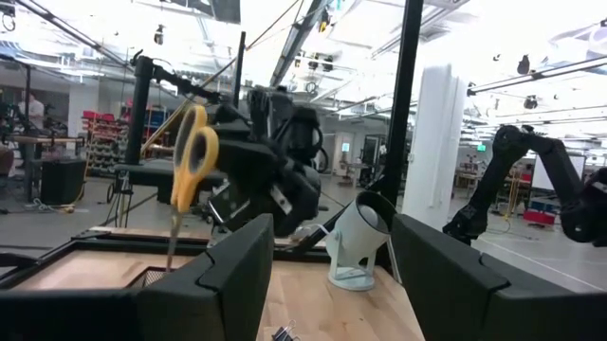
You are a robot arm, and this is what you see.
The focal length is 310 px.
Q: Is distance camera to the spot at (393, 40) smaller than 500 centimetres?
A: Yes.
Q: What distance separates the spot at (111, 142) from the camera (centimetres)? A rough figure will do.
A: It's 438 centimetres away.
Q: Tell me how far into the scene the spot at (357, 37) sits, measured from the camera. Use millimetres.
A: Looks like 4509 millimetres.
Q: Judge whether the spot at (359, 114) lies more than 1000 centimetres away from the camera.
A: No.
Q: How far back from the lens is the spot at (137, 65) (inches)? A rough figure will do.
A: I'd estimate 42 inches.
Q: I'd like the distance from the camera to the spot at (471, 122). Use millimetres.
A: Somewhere near 5194 millimetres.
